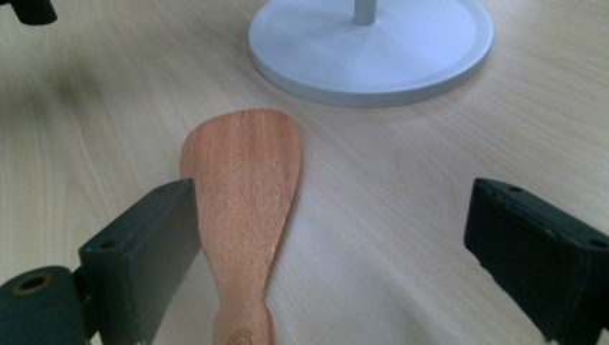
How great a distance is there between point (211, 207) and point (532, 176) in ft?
0.591

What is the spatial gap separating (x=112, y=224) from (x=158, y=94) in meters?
0.211

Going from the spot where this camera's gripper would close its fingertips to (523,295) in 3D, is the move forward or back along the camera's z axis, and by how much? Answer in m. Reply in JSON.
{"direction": "back", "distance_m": 0.037}

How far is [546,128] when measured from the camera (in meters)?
0.195

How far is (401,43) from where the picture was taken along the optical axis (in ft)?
0.807

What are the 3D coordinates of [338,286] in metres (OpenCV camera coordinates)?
(0.016, 0.053, 0.145)

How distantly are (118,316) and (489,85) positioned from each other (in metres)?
0.252

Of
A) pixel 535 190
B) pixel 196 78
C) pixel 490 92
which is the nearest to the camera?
pixel 535 190

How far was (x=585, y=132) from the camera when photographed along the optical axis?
19.0 centimetres

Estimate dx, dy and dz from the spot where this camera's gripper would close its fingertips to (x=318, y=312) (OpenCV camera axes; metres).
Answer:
(-0.003, 0.056, 0.027)

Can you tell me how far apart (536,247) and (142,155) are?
0.215m

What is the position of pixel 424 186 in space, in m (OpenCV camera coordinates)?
(0.068, 0.008, 0.176)

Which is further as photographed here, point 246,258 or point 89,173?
point 89,173

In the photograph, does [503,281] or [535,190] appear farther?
[535,190]

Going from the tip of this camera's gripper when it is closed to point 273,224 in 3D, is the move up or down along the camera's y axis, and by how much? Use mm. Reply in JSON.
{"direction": "down", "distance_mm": 21}

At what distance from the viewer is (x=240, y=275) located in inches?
5.79

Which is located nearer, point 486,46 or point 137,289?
point 137,289

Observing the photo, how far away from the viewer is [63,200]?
0.191 metres

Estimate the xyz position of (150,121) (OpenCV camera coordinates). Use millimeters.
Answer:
(-115, -38, 231)

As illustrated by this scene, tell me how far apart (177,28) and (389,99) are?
23.8cm

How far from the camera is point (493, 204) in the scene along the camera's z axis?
0.084 m

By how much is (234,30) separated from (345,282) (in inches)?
10.32

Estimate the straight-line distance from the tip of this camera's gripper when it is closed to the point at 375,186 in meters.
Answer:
0.074

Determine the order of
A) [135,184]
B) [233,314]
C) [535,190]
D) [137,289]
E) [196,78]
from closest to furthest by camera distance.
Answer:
[137,289]
[233,314]
[535,190]
[135,184]
[196,78]

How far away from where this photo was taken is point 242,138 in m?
0.201

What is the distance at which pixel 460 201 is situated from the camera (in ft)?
0.551

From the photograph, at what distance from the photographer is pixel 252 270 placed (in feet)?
0.484
